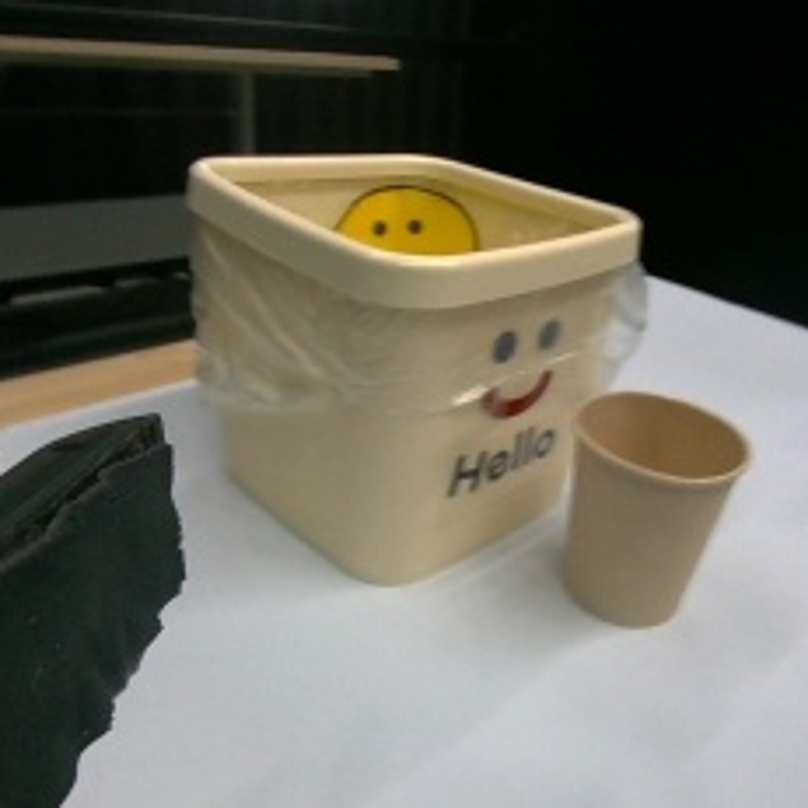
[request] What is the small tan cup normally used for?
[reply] Holding drinks
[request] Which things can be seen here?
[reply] There is a cream bin with a plastic liner, a tan cup, a dark ragged-edged object and a white surface.
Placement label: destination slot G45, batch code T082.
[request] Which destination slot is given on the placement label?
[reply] The destination slot is G45.
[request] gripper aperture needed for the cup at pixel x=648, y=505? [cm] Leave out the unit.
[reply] 5.7
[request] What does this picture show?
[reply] A cream-coloured bin with a smiley face and a word printed on it stands on a white surface beside a small tan cup, with a dark, ragged-edged object at the left.
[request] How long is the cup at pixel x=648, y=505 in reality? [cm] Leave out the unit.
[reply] 10.1
